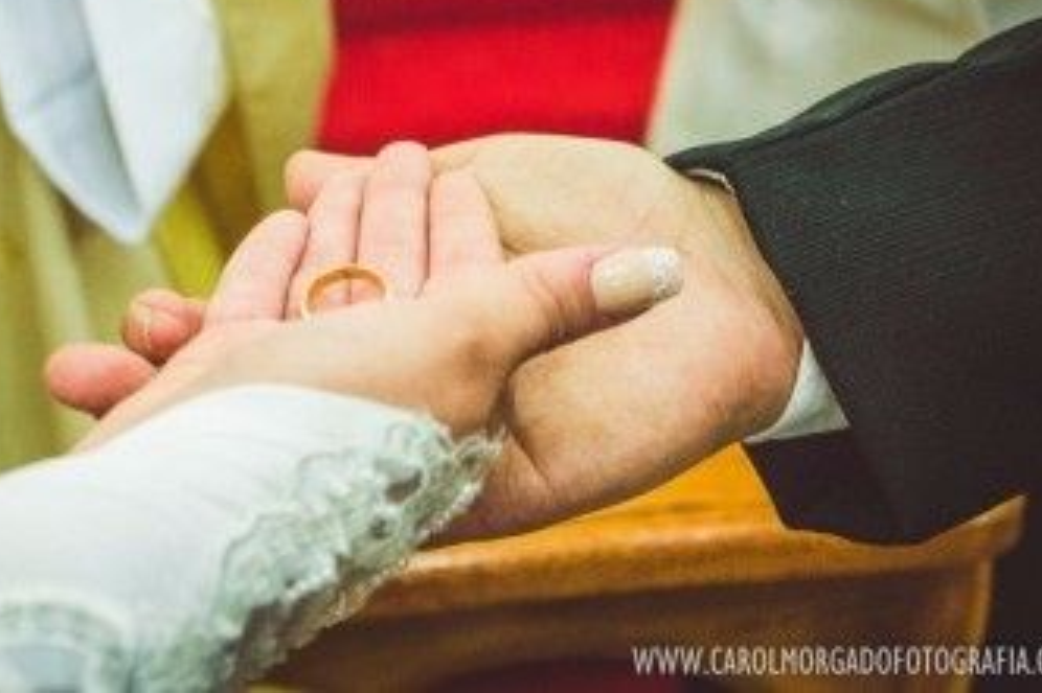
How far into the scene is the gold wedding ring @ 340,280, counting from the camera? 756 mm
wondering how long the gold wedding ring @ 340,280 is 20 mm
